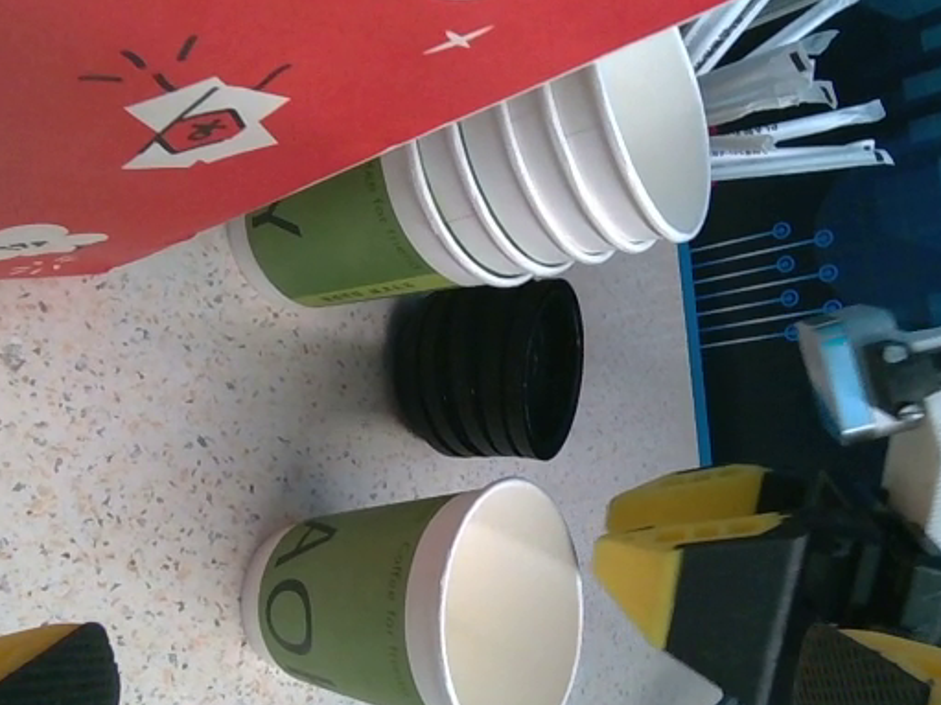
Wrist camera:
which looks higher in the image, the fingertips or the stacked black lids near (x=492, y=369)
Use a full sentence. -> The stacked black lids near (x=492, y=369) is higher in the image.
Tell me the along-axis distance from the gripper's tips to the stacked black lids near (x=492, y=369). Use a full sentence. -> To be level with the stacked black lids near (x=492, y=369), the gripper must still advance 23 cm.
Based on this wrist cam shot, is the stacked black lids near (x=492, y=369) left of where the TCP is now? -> no
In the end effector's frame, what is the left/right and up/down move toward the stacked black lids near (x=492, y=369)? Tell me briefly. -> Go 2 cm to the right and 6 cm down.
